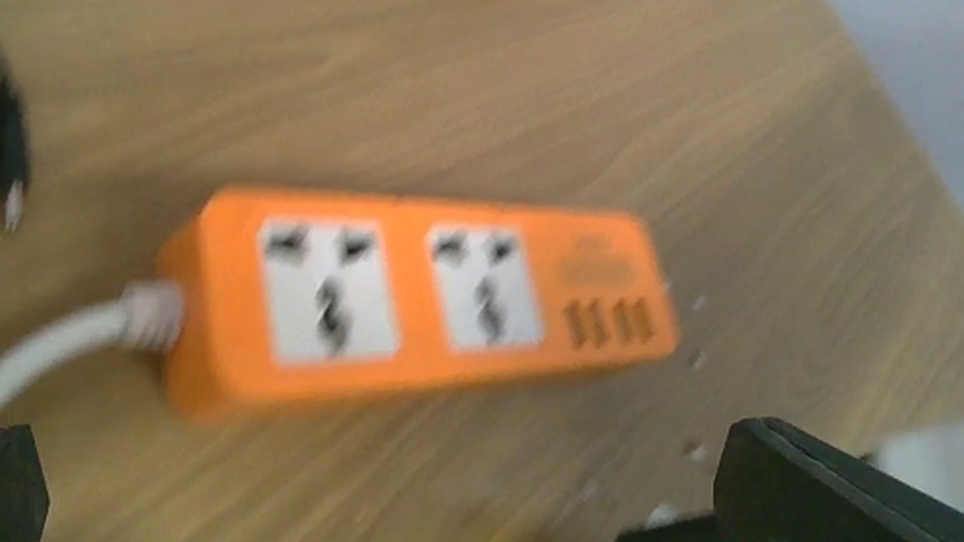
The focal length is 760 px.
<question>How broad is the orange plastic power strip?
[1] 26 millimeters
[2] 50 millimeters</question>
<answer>2</answer>
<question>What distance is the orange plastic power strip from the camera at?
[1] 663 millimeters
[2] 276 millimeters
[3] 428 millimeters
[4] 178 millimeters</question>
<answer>4</answer>
